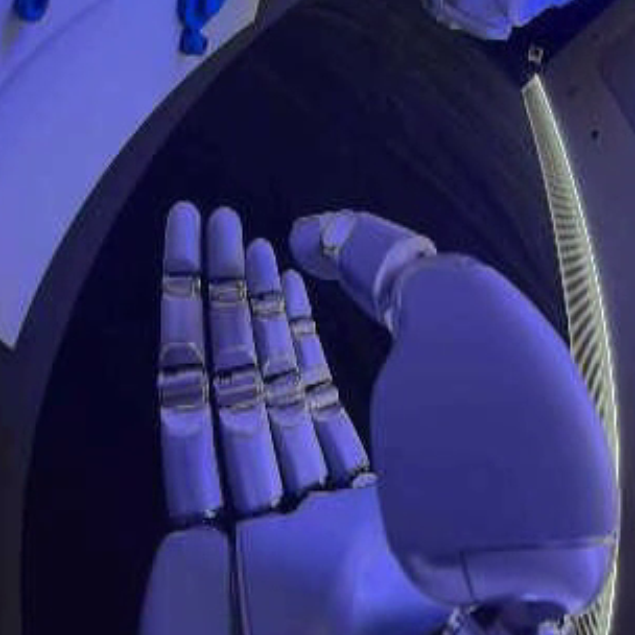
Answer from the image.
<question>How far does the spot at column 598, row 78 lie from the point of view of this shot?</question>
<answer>Around 112.6 centimetres.</answer>
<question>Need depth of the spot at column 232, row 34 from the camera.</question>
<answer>Estimated at 27.6 centimetres.</answer>
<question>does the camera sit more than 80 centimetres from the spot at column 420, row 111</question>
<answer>yep</answer>
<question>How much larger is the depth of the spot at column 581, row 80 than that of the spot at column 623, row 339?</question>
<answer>by 38.3 centimetres</answer>
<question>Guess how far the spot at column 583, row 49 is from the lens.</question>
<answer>I'd say 124.5 centimetres.</answer>
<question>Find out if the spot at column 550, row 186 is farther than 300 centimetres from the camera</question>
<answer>nope</answer>
